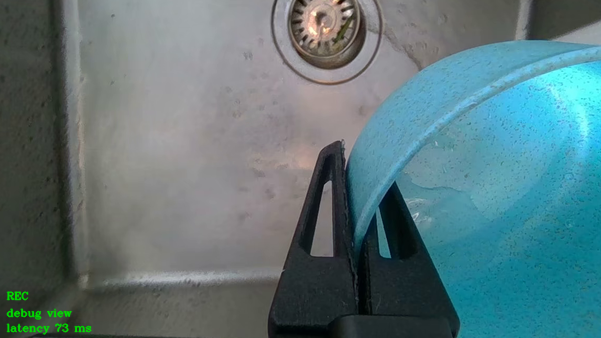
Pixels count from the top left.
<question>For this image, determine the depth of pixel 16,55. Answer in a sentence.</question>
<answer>The camera is separated from pixel 16,55 by 0.247 metres.</answer>
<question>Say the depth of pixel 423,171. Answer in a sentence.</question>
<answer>From where the picture was taken, pixel 423,171 is about 0.169 metres away.</answer>
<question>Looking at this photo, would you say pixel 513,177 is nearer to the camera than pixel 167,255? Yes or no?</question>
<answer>yes</answer>
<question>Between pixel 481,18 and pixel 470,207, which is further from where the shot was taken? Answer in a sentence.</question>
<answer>Given pixel 470,207 and pixel 481,18, the farther one from the lens is pixel 481,18.</answer>
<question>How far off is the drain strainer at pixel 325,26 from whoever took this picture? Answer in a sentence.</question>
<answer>Measured from the camera, the drain strainer at pixel 325,26 is 0.349 metres away.</answer>
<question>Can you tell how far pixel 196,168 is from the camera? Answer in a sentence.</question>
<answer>In camera coordinates, pixel 196,168 has a depth of 0.342 metres.</answer>
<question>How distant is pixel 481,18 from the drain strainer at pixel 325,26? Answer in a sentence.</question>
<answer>A straight line from the drain strainer at pixel 325,26 to pixel 481,18 would be 0.182 metres long.</answer>
